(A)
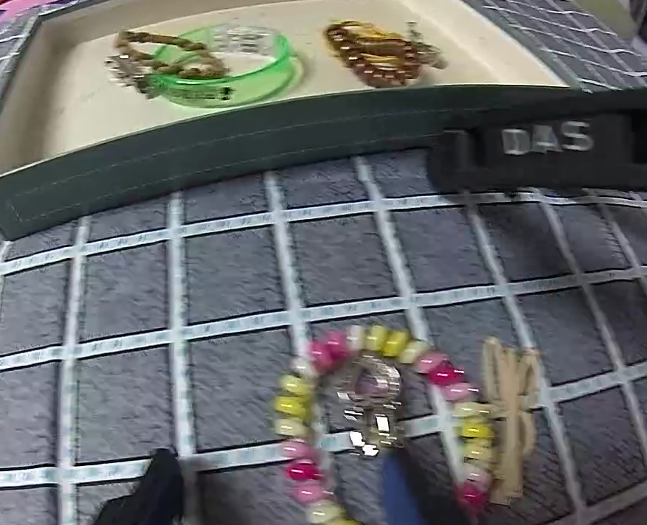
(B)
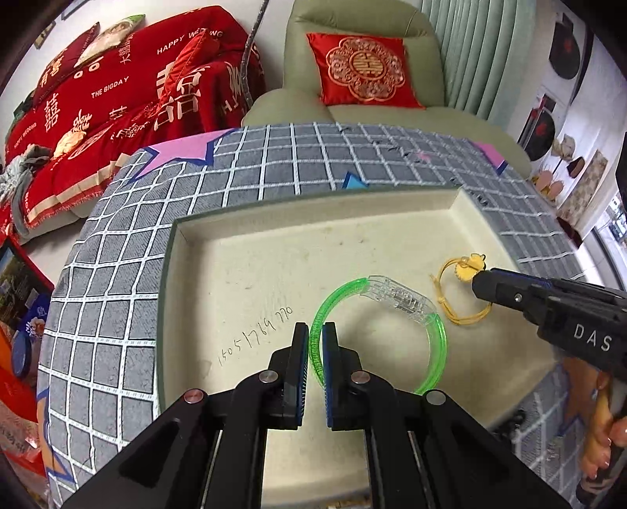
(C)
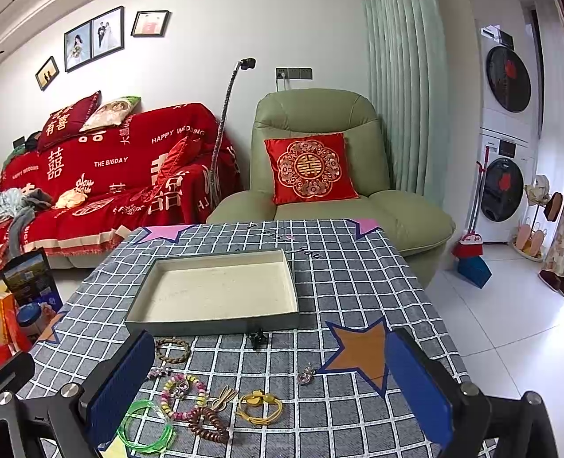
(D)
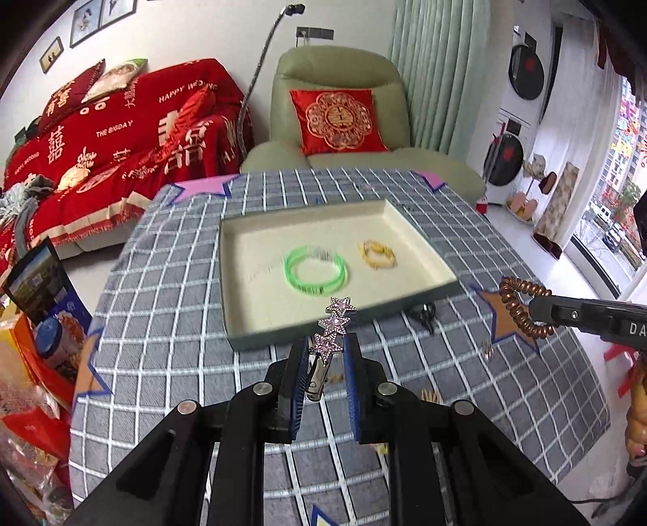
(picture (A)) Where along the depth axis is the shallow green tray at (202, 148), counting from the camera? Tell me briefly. Approximately 16.5 cm.
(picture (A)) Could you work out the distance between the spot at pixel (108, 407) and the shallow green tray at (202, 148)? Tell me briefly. Best guess: 10.0 cm.
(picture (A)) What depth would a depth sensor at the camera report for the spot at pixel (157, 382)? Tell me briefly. The camera is 12.9 cm from the spot at pixel (157, 382).
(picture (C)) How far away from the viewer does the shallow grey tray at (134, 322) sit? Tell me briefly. Around 37.0 cm.
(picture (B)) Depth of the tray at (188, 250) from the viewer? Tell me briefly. I'd say 18.4 cm.
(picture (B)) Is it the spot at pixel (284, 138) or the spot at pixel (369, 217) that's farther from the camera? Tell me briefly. It's the spot at pixel (284, 138).
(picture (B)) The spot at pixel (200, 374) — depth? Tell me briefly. I'd say 13.8 cm.
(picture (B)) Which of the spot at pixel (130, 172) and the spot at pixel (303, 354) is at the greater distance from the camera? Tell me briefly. Probably the spot at pixel (130, 172).
